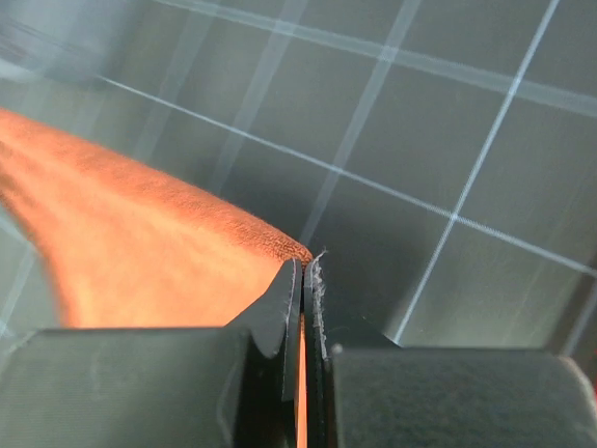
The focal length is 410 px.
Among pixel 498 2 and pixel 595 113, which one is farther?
pixel 498 2

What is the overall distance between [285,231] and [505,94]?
0.645ft

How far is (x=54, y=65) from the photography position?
0.49 metres

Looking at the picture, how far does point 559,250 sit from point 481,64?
0.14 m

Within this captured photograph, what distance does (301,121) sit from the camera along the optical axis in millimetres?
348

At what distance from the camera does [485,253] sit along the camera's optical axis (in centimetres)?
27.8

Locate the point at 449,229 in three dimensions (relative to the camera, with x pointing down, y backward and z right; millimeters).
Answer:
(4, -290, 109)

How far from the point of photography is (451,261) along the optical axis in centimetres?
28.8

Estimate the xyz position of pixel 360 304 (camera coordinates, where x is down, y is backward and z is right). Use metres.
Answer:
(0.062, -0.312, 0.048)

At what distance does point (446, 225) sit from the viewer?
29.1cm

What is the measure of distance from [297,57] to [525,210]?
0.23 meters

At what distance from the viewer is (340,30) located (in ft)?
1.12

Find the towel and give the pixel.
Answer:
(133,235)

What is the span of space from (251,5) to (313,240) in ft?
0.76

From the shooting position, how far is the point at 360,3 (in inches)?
13.26

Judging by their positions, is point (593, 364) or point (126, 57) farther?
point (126, 57)

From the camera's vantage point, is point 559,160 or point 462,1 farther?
point 462,1

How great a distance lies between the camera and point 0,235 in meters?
0.51
